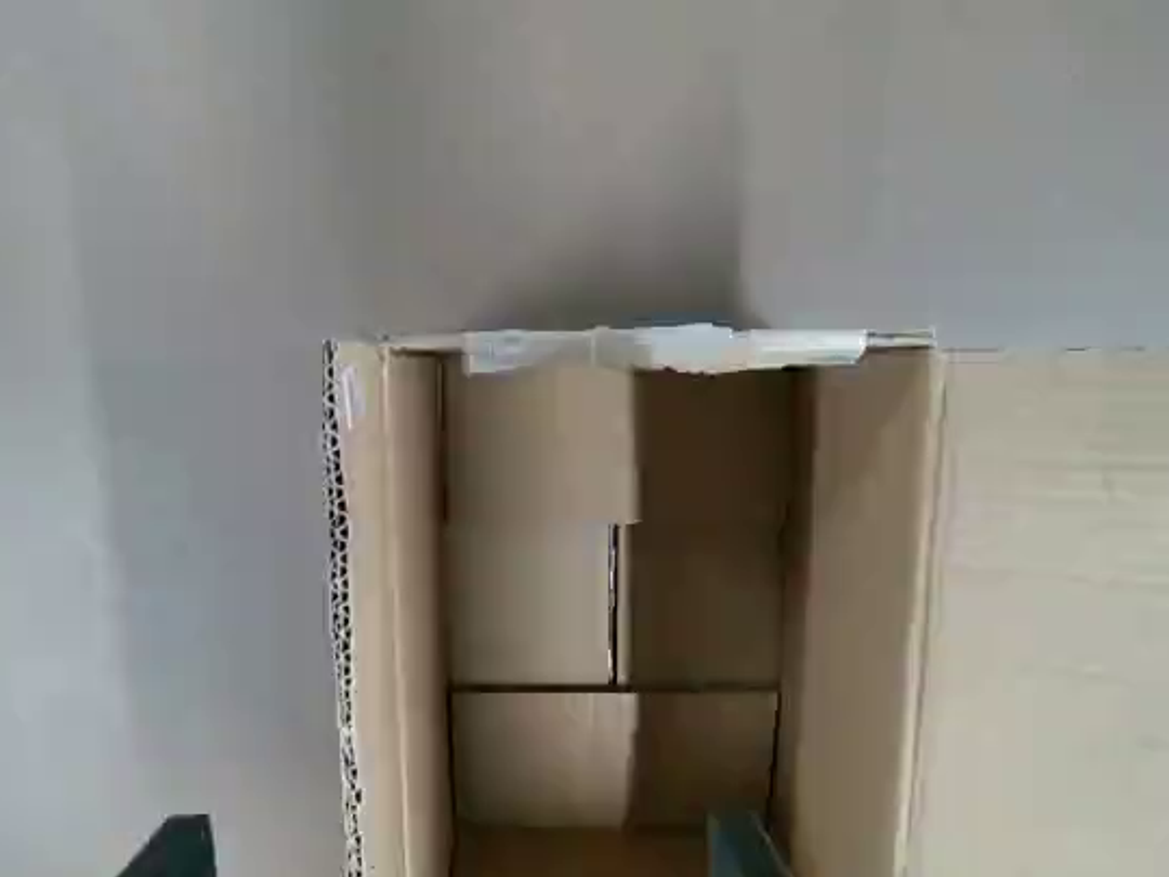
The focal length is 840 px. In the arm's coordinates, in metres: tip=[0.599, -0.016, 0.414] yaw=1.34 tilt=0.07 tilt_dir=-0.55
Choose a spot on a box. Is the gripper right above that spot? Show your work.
Box: at (875, 600)
Going straight down, the gripper lands at: (517, 498)
Error right in the picture ≈ 0.167 m
Error up in the picture ≈ -0.022 m
Picture right, in the arm's axes = (cos(yaw), sin(yaw)) = (cos(1.34), sin(1.34)) = (0.229, 0.973)
Picture up, in the arm's axes = (-sin(yaw), cos(yaw)) = (-0.973, 0.229)
Move = error right * picture right + error up * picture up = 0.167 * (0.229, 0.973) + (-0.022) * (-0.973, 0.229) = (0.060, 0.157) m
Goal = tip + move = (0.599, -0.016) + (0.060, 0.157) = (0.659, 0.141) m
Length of the move = sqrt(0.060^2 + 0.157^2) = 0.168 m
Lined up (within 0.02 m)? 0.168 >= 0.02, so no
